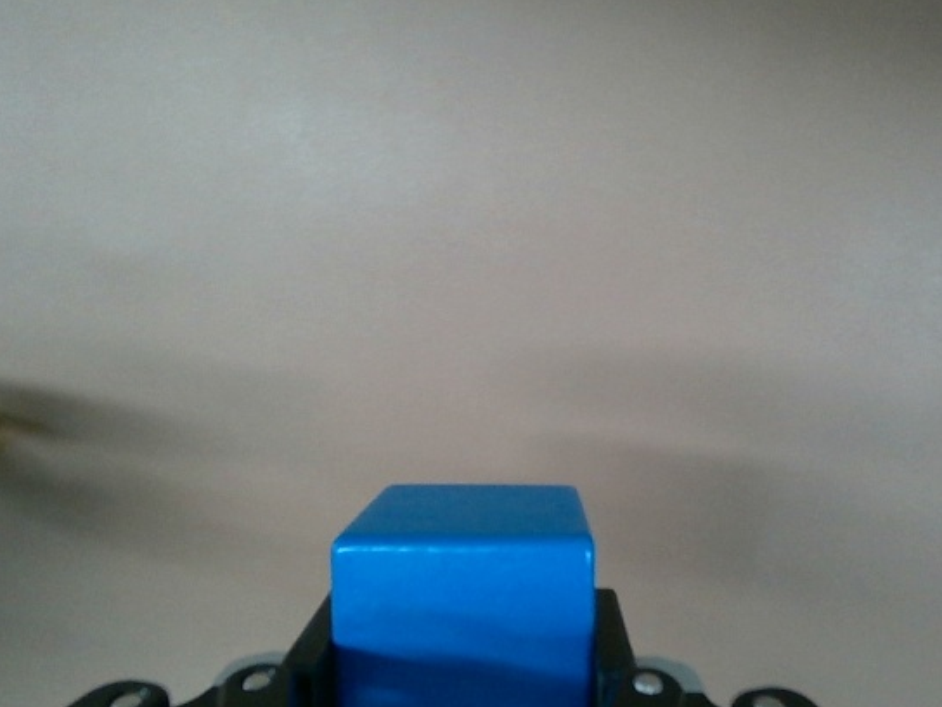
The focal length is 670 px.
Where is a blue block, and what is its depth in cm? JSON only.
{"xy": [461, 581], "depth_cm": 12.9}
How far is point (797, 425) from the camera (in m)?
0.384
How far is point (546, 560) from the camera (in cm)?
12.9
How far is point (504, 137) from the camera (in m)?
0.363
